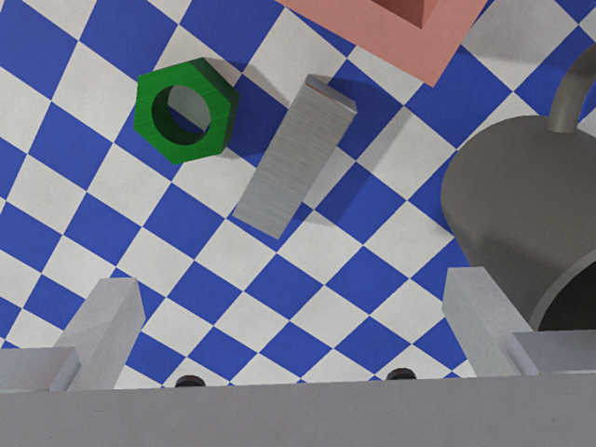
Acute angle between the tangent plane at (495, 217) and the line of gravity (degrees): 0
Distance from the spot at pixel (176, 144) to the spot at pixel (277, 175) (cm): 4.6
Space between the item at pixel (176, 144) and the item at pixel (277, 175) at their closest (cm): 1.7
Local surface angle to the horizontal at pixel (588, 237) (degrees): 90
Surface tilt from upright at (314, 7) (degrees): 90
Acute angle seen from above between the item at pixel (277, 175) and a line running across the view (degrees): 61
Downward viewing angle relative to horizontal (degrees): 63
